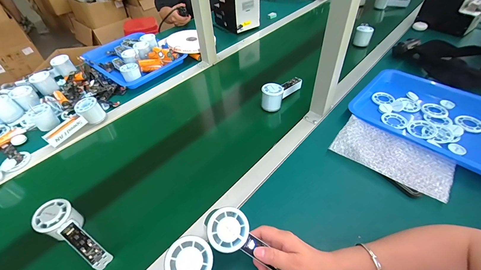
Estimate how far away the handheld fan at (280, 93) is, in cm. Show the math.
Edge pixels: (261, 95), (301, 87)
True span ≈ 11.5 cm
Span in pixels = √((301 − 261)² + (95 − 87)²) = 41 px
Focal length ≈ 230 px
Distance = focal length × true span ÷ span in pixels = 230 × 11.5 ÷ 41 = 64.5 cm
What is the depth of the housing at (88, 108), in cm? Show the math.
Edge pixels: (81, 99), (98, 123)
True span ≈ 8.2 cm
Span in pixels = √((98 − 81)² + (123 − 99)²) = 29 px
Distance = focal length × true span ÷ span in pixels = 230 × 8.2 ÷ 29 = 65.0 cm
